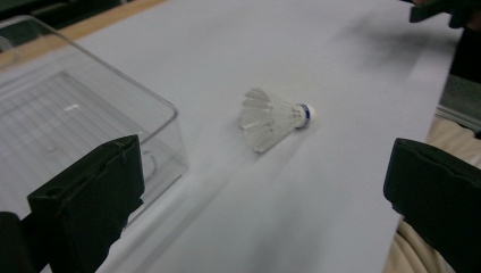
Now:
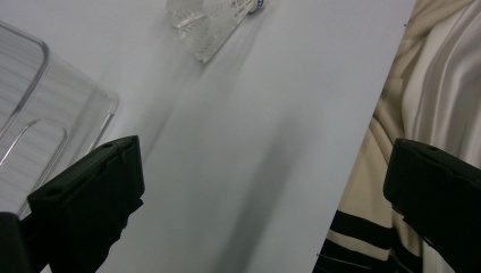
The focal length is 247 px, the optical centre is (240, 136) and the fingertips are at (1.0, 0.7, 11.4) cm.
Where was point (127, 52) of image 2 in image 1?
[204, 137]
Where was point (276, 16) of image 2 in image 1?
[317, 134]
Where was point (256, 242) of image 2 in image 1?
out of view
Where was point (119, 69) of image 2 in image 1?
[195, 146]
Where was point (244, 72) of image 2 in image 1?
[289, 166]
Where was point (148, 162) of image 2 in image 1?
[197, 219]
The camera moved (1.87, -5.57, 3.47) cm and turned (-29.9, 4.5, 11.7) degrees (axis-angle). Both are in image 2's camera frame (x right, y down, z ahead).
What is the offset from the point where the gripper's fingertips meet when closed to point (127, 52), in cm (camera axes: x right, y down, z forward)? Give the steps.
Same point in image 1: (204, 137)
Lens distortion: small
Without the rotation = (204, 137) rotated by (29.9, -4.5, -11.7) degrees = (163, 7)
Shift in y = 7 - 52 = -45 px
Pixels from centre = 7 - 136 = -129 px
Depth = (focal length * move down - pixels from centre * move ahead) / shift = (247 * (-5.57) - (-129) * 3.47) / (-45) = (-1375.79 - (-447.63)) / (-45) = -928.16 / (-45) = 20.6 cm
Right of the camera = (x - centre x) * depth / focal length = (127 - 240) * 20.6 / 247 = -9.4 cm
Down from the camera = (y - centre y) * depth / focal length = (52 - 136) * 20.6 / 247 = -7.0 cm
Offset = (right, down, depth) - fingertips = (-9.4, -7.0, 20.6) - (1.0, 0.7, 11.4) = (-10.4, -7.7, 9.2) cm
Would the fingertips close on that exact spot? no
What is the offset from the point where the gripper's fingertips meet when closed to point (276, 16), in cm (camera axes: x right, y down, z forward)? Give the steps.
Same point in image 1: (317, 134)
Lens distortion: small
Without the rotation = (317, 134) rotated by (29.9, -4.5, -11.7) degrees = (290, -23)
Shift in y = -23 - 16 = -39 px
Pixels from centre = -23 - 136 = -159 px
Depth = (focal length * move down - pixels from centre * move ahead) / shift = (247 * (-5.57) - (-159) * 3.47) / (-39) = (-1375.79 - (-551.73)) / (-39) = -824.06 / (-39) = 21.1 cm
Right of the camera = (x - centre x) * depth / focal length = (276 - 240) * 21.1 / 247 = 3.1 cm
Down from the camera = (y - centre y) * depth / focal length = (16 - 136) * 21.1 / 247 = -10.3 cm
Offset = (right, down, depth) - fingertips = (3.1, -10.3, 21.1) - (1.0, 0.7, 11.4) = (2.1, -11.0, 9.7) cm
Would the fingertips close on that exact spot? no
